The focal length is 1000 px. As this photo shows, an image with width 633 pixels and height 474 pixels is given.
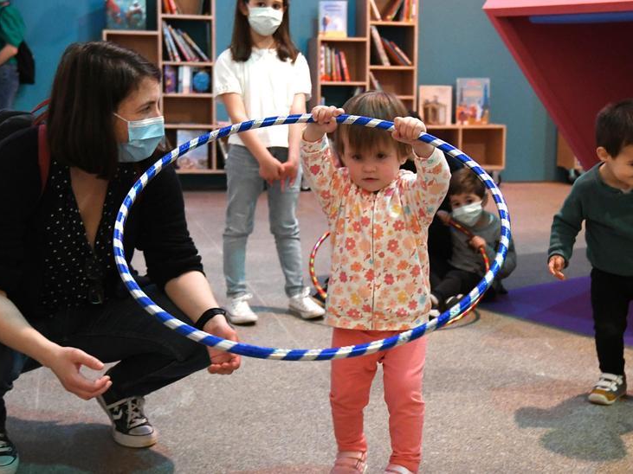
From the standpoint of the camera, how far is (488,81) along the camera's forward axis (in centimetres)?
860

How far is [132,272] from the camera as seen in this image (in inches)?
90.6

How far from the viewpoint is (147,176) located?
84.6 inches

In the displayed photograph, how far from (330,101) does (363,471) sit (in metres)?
6.26

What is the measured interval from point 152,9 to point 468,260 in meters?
4.78

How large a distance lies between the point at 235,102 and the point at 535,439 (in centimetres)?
173

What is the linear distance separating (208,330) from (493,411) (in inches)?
36.5

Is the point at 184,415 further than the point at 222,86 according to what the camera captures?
No

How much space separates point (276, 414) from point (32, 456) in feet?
2.07

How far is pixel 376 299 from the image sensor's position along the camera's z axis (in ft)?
7.00

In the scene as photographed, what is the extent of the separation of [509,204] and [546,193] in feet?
2.99

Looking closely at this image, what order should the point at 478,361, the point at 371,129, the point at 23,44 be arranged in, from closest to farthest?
the point at 371,129
the point at 478,361
the point at 23,44

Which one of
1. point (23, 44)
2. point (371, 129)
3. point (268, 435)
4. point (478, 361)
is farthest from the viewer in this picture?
point (23, 44)

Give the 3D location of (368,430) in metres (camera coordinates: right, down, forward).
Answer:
(0.13, 0.49, 2.54)

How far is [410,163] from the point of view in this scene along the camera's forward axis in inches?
166

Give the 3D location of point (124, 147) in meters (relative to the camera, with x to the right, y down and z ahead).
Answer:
(-0.41, -0.19, 2.16)

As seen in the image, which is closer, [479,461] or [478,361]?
[479,461]

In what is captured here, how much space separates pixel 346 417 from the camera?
2.20 metres

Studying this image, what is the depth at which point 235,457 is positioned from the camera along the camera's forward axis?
7.80 feet

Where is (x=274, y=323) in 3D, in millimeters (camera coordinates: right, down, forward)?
(-157, 324, 3717)

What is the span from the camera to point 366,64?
8.11 meters

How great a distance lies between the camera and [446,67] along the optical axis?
8.65 meters

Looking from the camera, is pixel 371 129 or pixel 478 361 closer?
pixel 371 129
